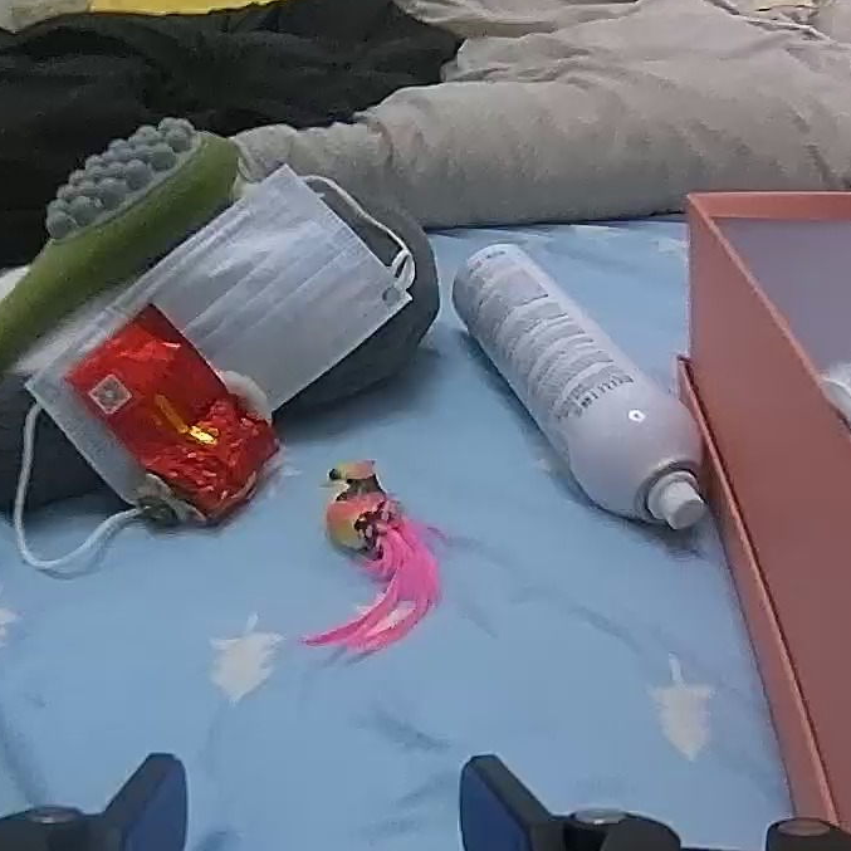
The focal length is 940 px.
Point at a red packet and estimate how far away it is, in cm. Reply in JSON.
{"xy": [150, 385], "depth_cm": 43.7}
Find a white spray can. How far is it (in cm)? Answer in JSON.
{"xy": [624, 435], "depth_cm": 38.2}
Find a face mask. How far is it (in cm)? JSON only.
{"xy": [275, 288], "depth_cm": 45.1}
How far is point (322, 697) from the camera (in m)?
0.350
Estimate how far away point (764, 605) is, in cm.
30.6
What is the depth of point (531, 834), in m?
0.097
